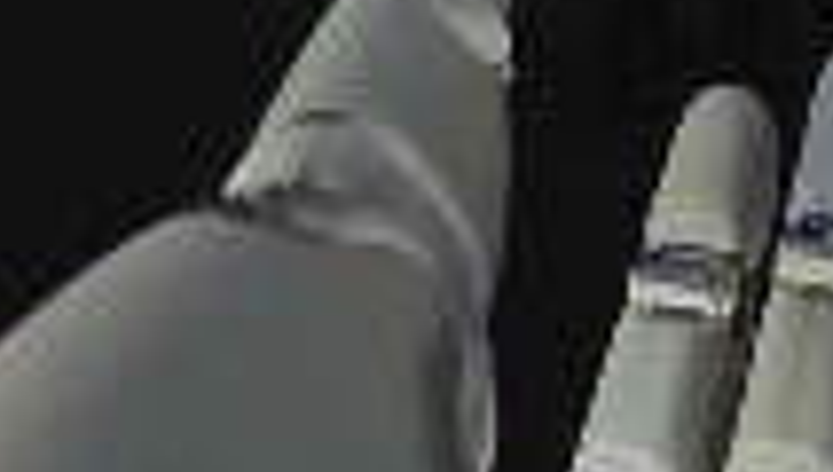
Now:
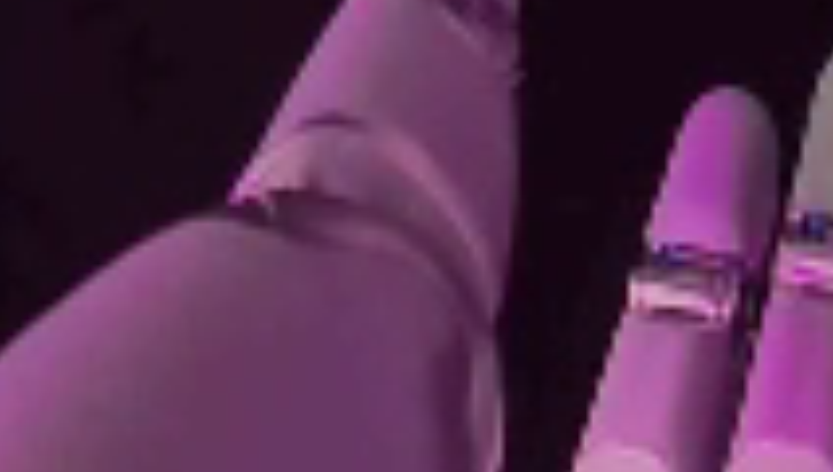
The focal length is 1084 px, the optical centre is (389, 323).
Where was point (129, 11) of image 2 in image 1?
out of view
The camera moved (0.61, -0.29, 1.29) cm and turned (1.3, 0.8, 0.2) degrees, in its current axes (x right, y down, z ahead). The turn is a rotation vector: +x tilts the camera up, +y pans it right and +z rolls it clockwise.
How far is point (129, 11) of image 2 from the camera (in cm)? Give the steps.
Match in image 1: out of view, so can't triangulate
Depth by eye ≈ 64.6 cm
